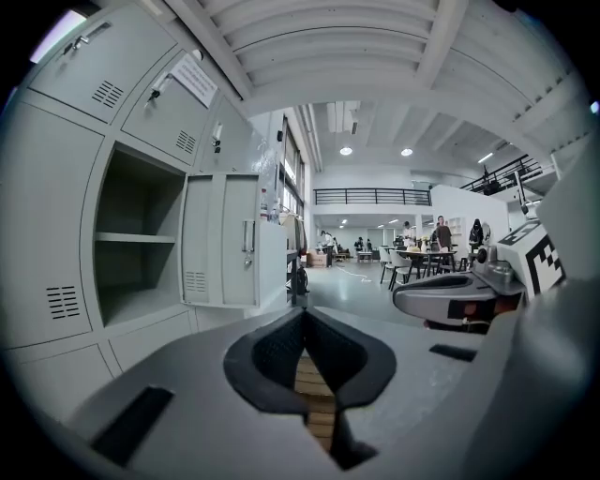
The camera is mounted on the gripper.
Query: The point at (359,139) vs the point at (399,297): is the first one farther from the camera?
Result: yes
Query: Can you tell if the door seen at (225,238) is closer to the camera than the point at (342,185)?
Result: yes
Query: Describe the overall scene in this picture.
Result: A wide fisheye view shows a bank of grey lockers on the left, one of them open with empty shelves inside. Beyond it is a bright, open indoor space with a table, chairs, several people and a railed upper level. Gripper parts fill the foreground, and another device with a black-and-white marker is on the right.
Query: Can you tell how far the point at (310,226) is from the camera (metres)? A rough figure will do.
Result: 5.6
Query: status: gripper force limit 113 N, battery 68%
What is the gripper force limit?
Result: The gripper force limit is 113 N.
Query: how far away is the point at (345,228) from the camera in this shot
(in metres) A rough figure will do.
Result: 6.4
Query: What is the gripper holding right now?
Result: Nothing that I can see.
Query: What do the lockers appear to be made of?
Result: They look like they are made of painted metal.
